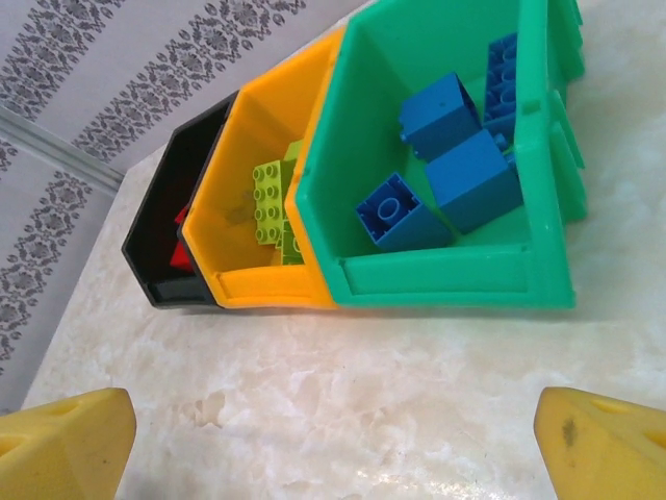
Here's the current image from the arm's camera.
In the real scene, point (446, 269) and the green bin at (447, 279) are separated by 0.5cm, point to point.
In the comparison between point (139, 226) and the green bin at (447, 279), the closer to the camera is the green bin at (447, 279).
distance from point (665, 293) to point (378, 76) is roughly 19.8cm
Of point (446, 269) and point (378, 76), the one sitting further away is point (378, 76).
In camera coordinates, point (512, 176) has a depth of 19.8cm.
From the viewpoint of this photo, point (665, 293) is 16.1cm away.
